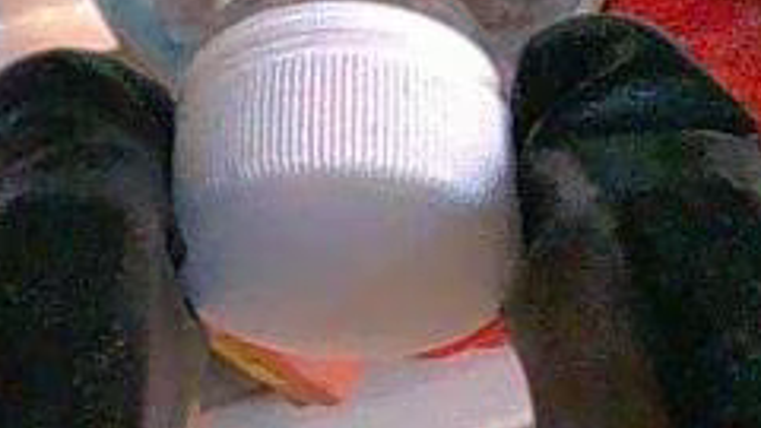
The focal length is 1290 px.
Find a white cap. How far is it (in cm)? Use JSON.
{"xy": [347, 220], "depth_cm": 8.5}
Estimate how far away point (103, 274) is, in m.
0.070
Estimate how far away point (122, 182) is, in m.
0.079
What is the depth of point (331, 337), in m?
0.090
